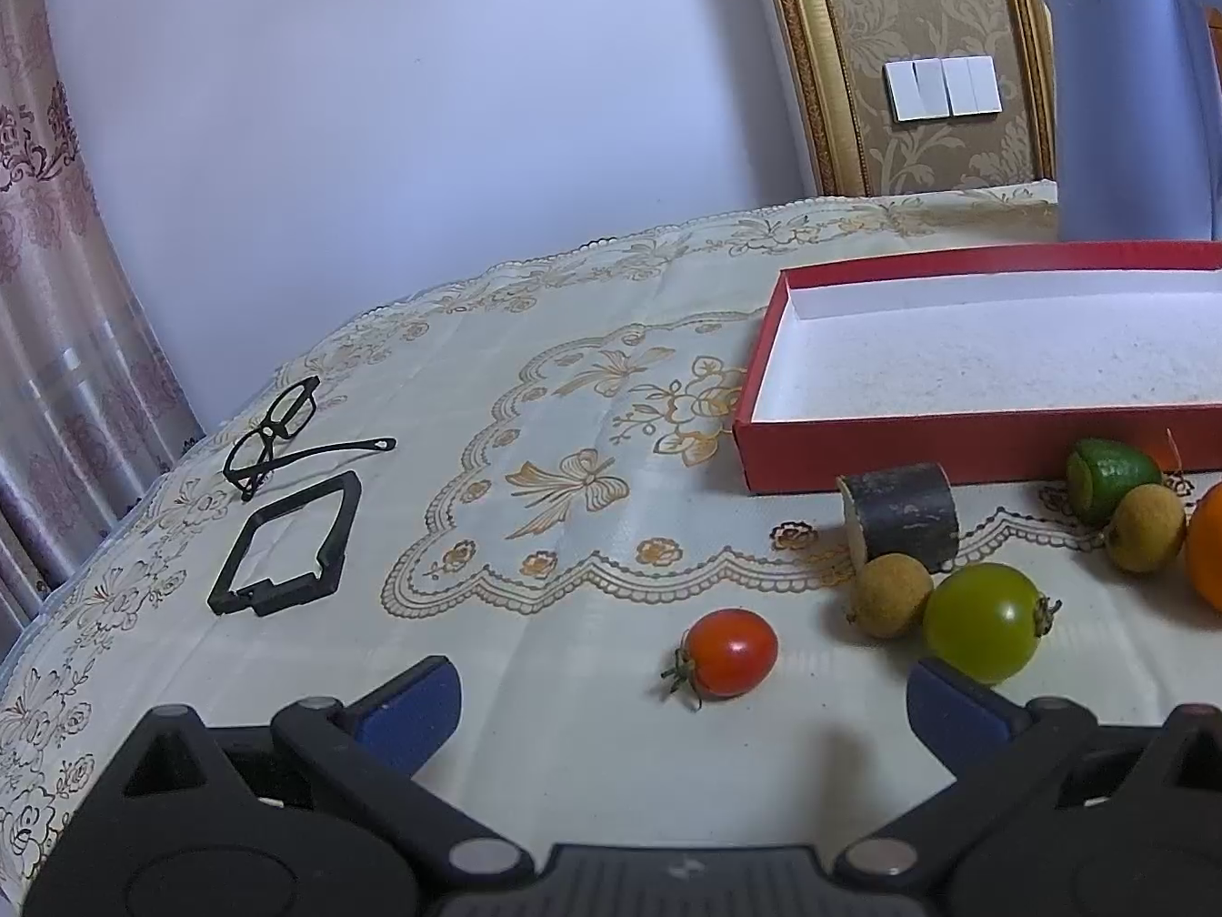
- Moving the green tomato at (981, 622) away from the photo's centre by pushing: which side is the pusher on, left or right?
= left
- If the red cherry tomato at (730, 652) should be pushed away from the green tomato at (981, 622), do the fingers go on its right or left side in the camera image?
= right
